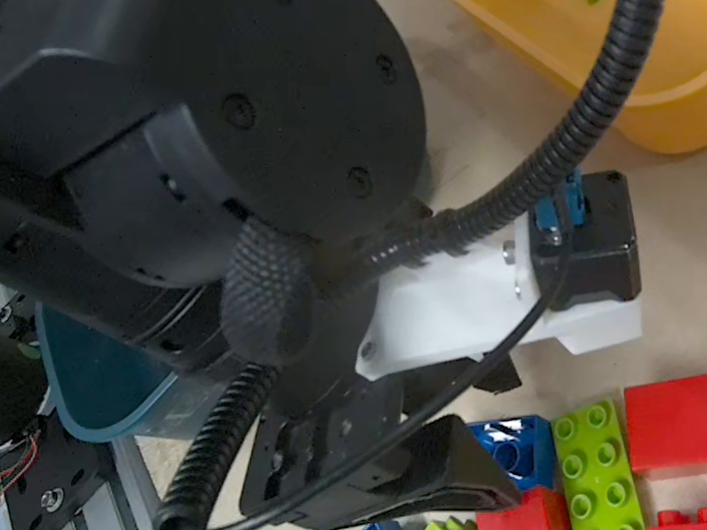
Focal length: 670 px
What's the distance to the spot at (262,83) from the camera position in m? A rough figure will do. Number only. 0.14
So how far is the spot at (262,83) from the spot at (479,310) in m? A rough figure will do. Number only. 0.10
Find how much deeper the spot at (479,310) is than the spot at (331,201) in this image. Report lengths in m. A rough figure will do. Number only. 0.06
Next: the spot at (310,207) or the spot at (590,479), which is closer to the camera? spot at (310,207)
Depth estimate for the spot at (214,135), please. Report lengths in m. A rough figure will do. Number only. 0.14
